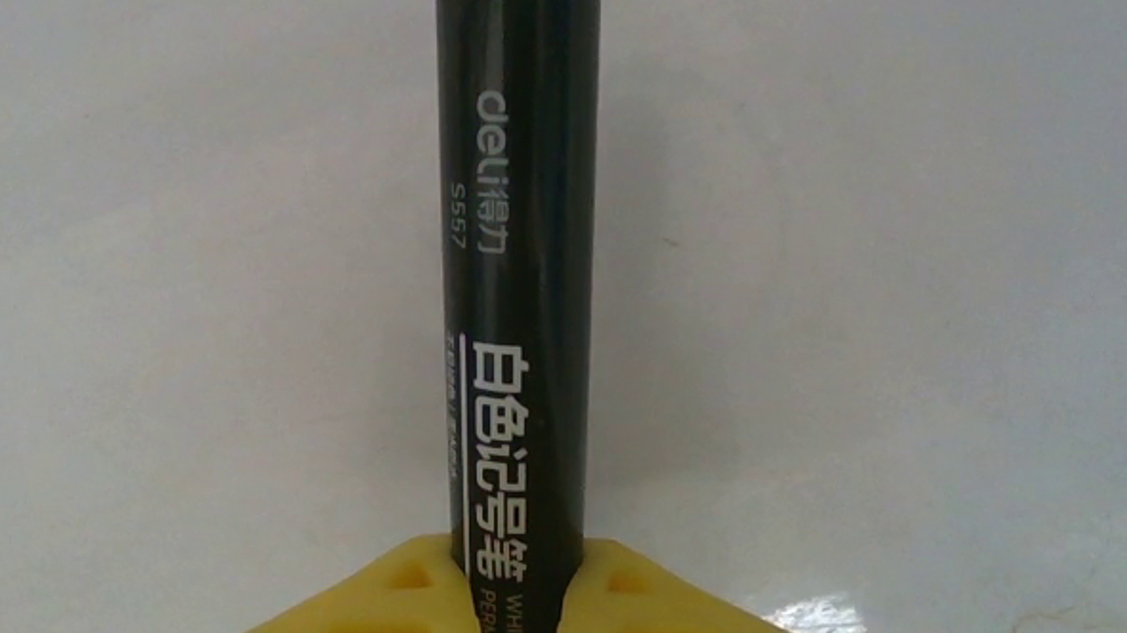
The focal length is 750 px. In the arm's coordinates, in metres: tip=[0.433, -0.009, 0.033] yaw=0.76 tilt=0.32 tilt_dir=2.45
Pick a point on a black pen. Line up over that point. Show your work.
Black pen: pixel (517, 241)
Going straight down, the gripper lands at: (523, 584)
Error right in the picture ≈ 0.000 m
Error up in the picture ≈ 0.044 m
Picture right, in the arm's axes = (cos(yaw), sin(yaw)) = (cos(0.76), sin(0.76)) = (0.725, 0.689)
Picture up, in the arm's axes = (-sin(yaw), cos(yaw)) = (-0.689, 0.725)
Move = error right × picture right + error up × picture up = 0.000 × (0.725, 0.689) + 0.044 × (-0.689, 0.725) = (-0.030, 0.032) m
Target = tip + move = (0.433, -0.009) + (-0.030, 0.032) = (0.403, 0.023) m
Distance to move = √((-0.030)² + 0.032²) = 0.044 m
Already lined up (within 0.02 m)? 0.044 ≥ 0.02, so no
